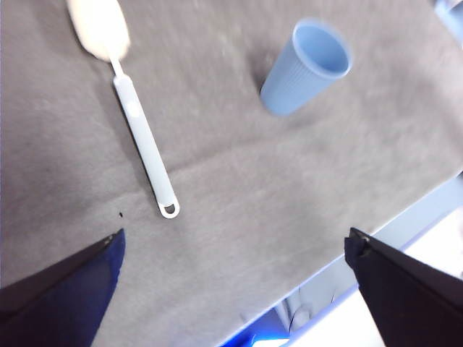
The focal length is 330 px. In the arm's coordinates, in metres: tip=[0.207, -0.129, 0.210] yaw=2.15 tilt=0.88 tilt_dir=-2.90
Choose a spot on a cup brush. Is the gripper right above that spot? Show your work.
Cup brush: pixel (137, 123)
Going straight down, the gripper lands at: (154, 295)
Error right in the image ≈ -0.040 m
Error up in the image ≈ 0.171 m
Image right, in the arm's axes = (cos(yaw), sin(yaw)) = (cos(2.15), sin(2.15)) = (-0.547, 0.837)
Image up, in the arm's axes = (-sin(yaw), cos(yaw)) = (-0.837, -0.547)
Move = error right × image right + error up × image up = -0.040 × (-0.547, 0.837) + 0.171 × (-0.837, -0.547) = (-0.121, -0.127) m
Goal = tip + move = (0.207, -0.129) + (-0.121, -0.127) = (0.086, -0.256) m
Length of the move = √((-0.121)² + (-0.127)²) = 0.175 m
Lined up (within 0.02 m)? 0.175 ≥ 0.02, so no
